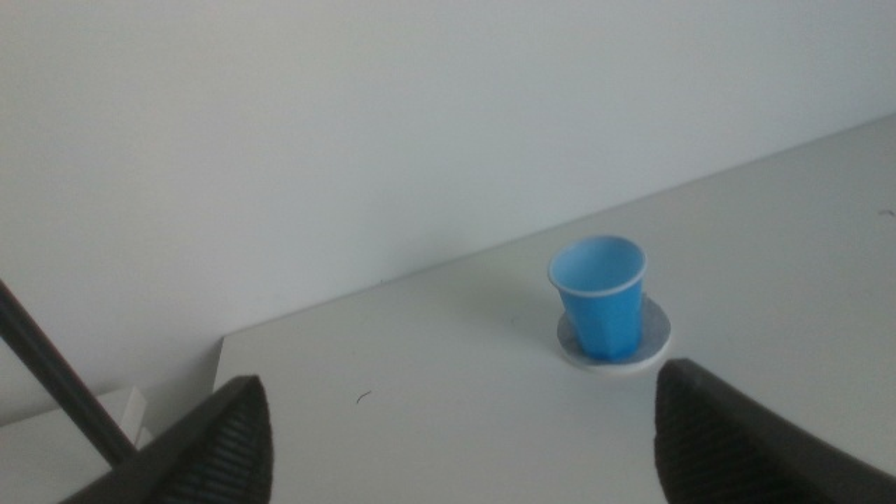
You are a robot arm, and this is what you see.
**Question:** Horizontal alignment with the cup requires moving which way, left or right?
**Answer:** Right.

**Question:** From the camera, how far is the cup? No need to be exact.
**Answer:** 0.52 metres.

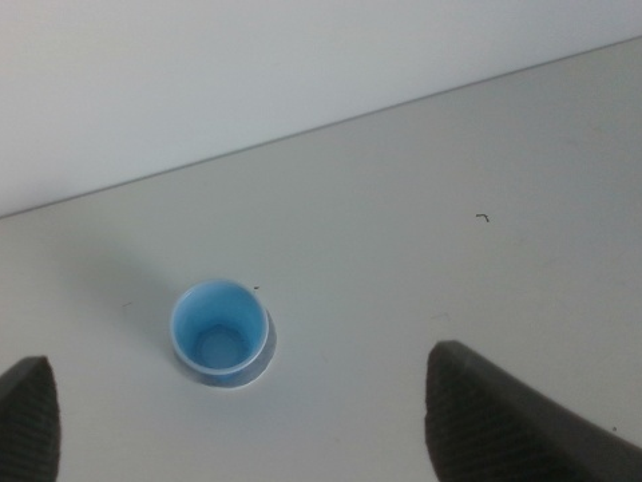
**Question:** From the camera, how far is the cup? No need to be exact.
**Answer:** 0.51 metres.

